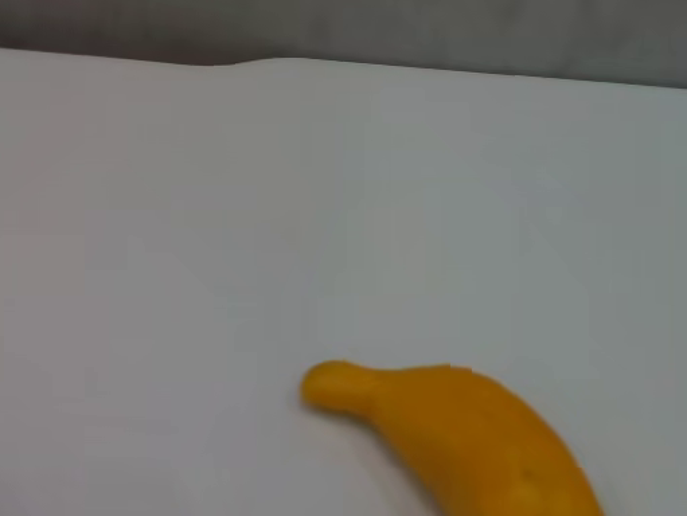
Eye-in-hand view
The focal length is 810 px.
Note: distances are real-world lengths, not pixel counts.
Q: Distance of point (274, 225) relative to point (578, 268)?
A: 5.3 inches
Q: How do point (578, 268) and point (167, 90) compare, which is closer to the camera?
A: point (578, 268)
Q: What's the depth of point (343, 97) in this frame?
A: 18.2 inches
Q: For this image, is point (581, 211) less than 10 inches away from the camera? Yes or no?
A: no
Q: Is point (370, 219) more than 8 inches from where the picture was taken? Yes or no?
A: yes
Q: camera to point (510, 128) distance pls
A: 17.7 inches
